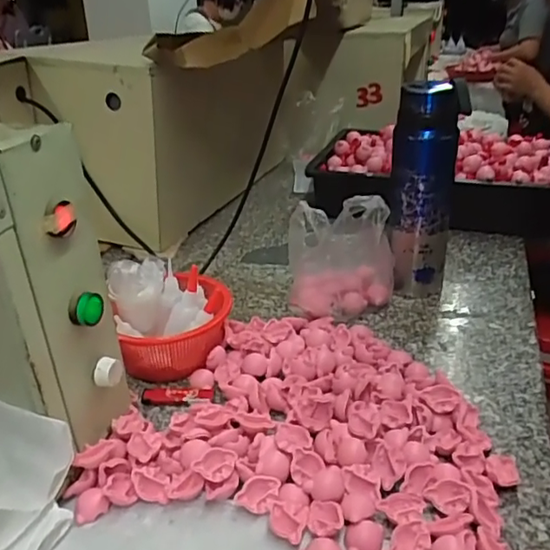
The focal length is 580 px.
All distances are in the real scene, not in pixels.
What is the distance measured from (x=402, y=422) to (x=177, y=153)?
94.4 cm

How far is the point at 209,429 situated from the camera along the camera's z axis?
20.96 inches

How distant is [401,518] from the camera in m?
0.448

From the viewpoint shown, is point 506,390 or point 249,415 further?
point 506,390

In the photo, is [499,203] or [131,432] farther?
[499,203]

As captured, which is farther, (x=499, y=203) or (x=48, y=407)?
(x=499, y=203)

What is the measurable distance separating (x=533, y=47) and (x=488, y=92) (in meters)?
0.452

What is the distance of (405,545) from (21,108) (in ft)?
2.644

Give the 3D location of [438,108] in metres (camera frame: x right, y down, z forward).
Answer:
(0.192, -0.196, 0.677)

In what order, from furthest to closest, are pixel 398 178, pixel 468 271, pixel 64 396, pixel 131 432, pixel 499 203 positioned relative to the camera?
pixel 499 203 > pixel 468 271 > pixel 398 178 > pixel 131 432 > pixel 64 396

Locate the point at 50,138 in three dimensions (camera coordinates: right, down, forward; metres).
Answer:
(-0.172, -0.105, 0.441)

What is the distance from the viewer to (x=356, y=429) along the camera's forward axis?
518mm

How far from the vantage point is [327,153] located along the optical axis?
107.8 cm

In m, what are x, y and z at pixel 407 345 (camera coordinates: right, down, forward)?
(0.156, 0.084, 0.679)

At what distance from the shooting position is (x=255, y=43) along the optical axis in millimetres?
742

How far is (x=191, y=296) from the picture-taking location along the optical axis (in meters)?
0.661

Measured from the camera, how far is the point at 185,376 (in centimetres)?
63.1

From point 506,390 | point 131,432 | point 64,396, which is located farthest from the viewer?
point 506,390

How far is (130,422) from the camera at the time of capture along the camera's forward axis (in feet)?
1.787

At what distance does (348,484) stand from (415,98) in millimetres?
439

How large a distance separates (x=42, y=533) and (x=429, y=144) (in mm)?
563

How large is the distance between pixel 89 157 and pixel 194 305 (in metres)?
0.436

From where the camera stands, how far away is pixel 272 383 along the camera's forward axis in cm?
58.9
